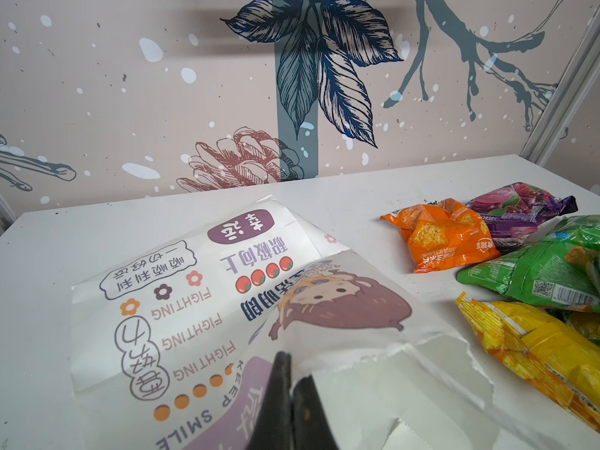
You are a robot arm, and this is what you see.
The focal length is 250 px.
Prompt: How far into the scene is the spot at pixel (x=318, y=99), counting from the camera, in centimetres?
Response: Estimated at 49.7 centimetres.

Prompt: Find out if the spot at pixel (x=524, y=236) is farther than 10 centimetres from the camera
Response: yep

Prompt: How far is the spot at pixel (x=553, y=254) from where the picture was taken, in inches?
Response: It's about 12.2 inches away.

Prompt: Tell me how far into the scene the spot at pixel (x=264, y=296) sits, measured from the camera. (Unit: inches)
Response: About 8.7 inches.

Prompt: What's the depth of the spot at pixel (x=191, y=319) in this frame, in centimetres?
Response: About 20.2 centimetres from the camera.

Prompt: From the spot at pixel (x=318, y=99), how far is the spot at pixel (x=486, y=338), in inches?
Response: Around 17.2 inches.

